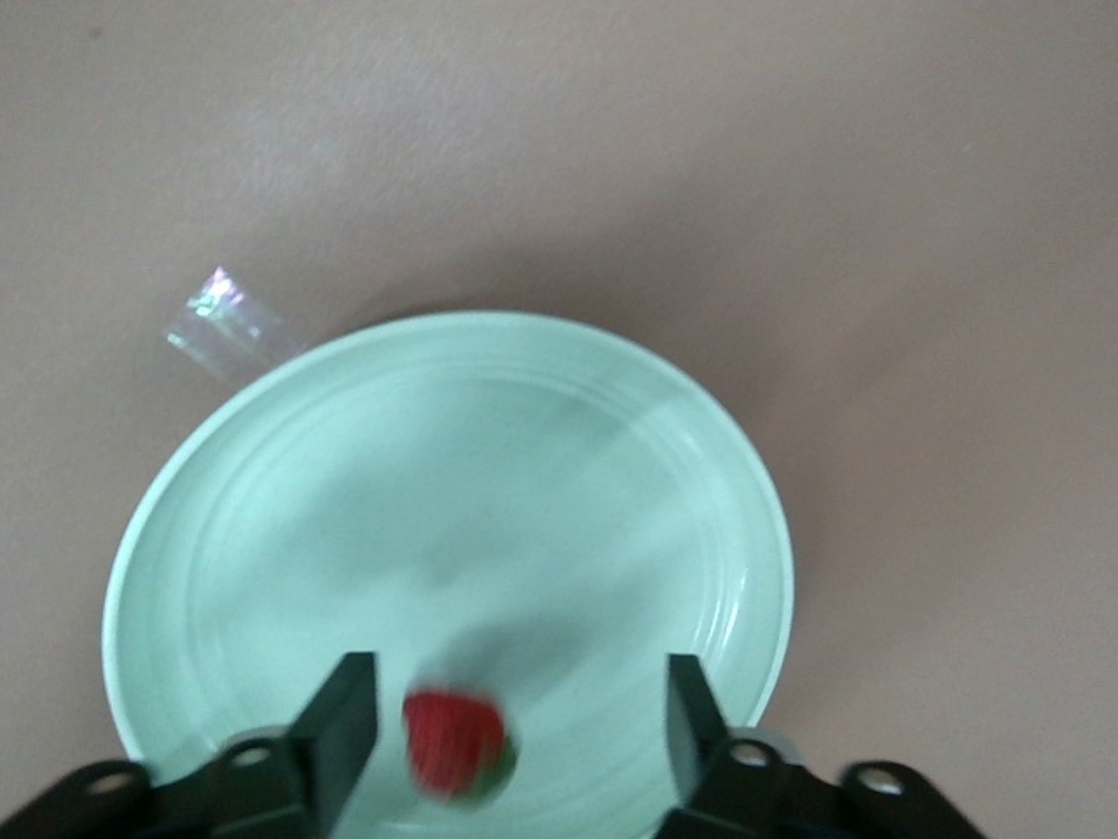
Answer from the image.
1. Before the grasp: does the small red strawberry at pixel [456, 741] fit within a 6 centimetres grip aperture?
Yes.
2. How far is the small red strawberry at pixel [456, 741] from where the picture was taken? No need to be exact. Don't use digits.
Nineteen centimetres.
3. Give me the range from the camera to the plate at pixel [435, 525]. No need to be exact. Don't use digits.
Twenty-one centimetres.
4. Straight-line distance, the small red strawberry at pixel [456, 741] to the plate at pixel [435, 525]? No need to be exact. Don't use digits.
Six centimetres.
